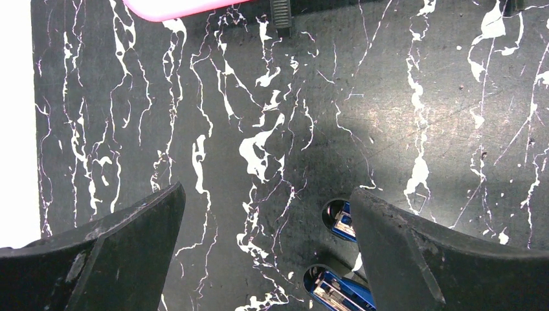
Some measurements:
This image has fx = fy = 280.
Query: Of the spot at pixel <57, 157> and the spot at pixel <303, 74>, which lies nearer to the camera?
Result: the spot at pixel <303, 74>
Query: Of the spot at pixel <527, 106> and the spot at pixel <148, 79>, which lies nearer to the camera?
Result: the spot at pixel <527, 106>
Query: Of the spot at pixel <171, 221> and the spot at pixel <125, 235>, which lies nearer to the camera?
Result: the spot at pixel <125, 235>
